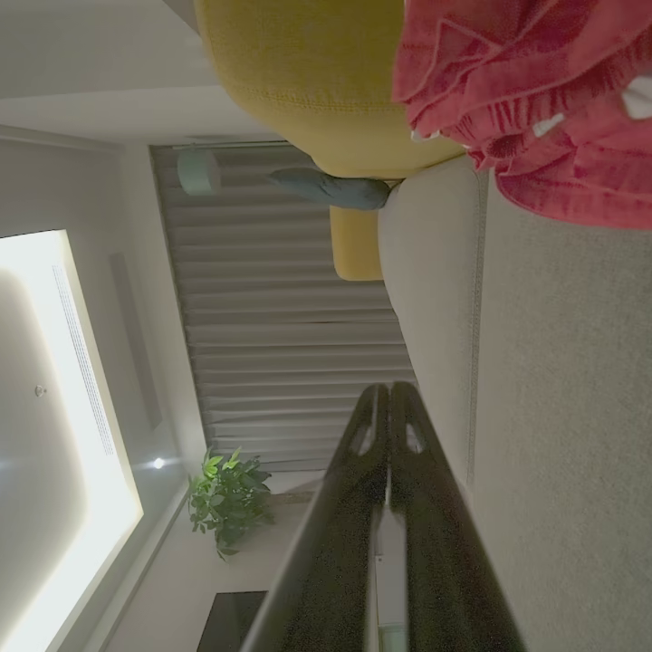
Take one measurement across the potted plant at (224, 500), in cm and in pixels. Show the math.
True size ~ 70.7 cm
Edge pixels: (193, 527), (260, 470)
Apparent size = sqrt((260 - 193)**2 + (527 - 470)**2) = 88 px
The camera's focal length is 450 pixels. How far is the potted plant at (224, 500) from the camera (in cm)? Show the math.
Distance from the camera = focal length * true size / apparent size = 450 * 70.7 / 88 = 361.5 cm
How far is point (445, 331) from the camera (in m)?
0.731
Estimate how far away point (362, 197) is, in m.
1.861
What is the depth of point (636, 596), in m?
0.190
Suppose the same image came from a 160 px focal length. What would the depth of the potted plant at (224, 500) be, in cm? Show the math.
Distance from the camera = focal length * true size / apparent size = 160 * 70.7 / 88 = 128.5 cm
